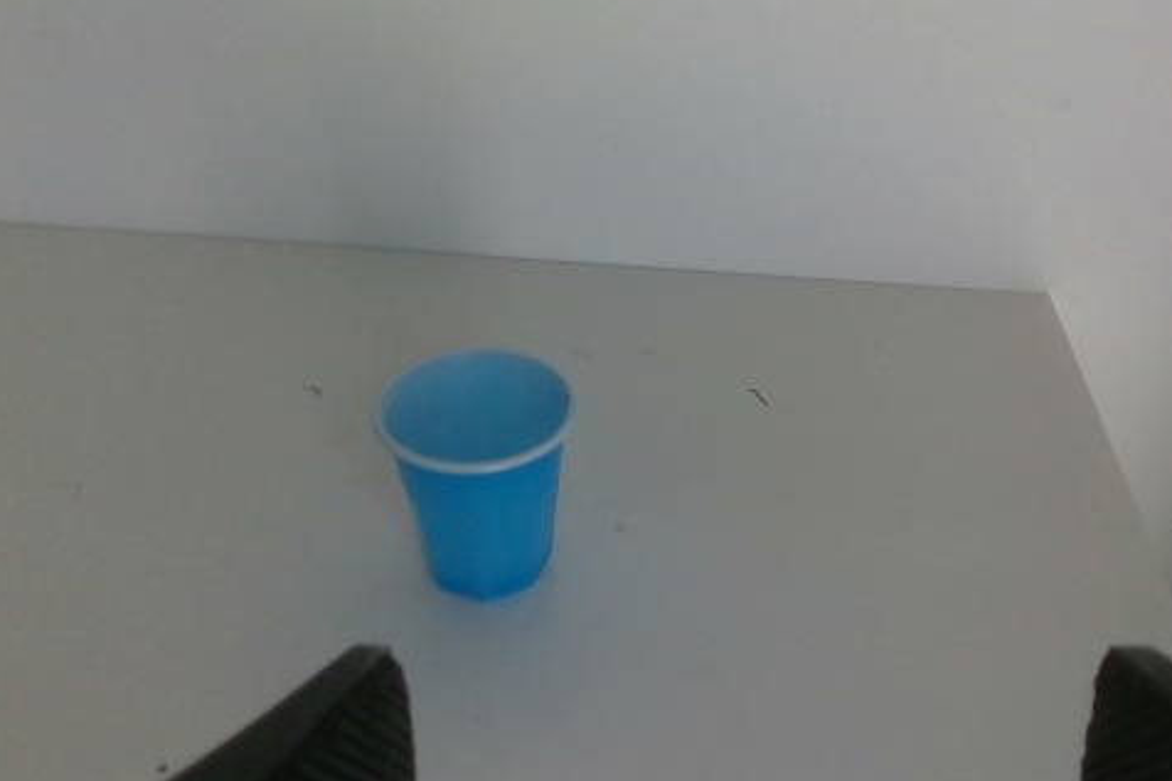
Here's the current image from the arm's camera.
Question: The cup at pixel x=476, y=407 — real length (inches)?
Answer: 4in

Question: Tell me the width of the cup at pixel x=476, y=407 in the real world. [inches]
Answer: 2in

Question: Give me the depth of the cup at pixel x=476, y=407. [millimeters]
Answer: 429mm

